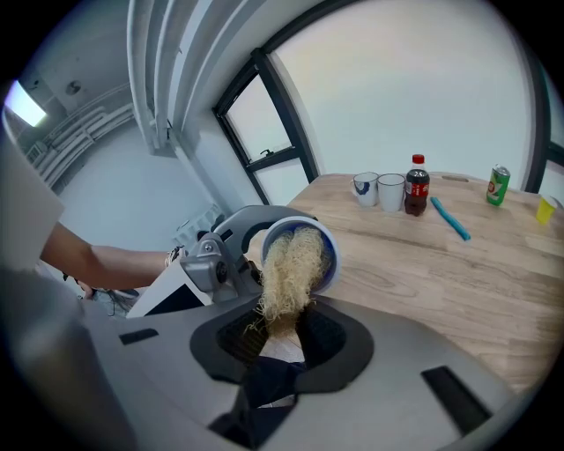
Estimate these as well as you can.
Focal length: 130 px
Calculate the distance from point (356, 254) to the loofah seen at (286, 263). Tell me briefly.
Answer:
Straight-line distance, point (356, 254) to the loofah seen at (286, 263): 25.3 cm.
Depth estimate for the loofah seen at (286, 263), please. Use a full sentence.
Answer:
The loofah seen at (286, 263) sits 10.0 cm from the camera.
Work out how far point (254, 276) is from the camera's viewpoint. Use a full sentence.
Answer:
In camera coordinates, point (254, 276) has a depth of 13.4 cm.
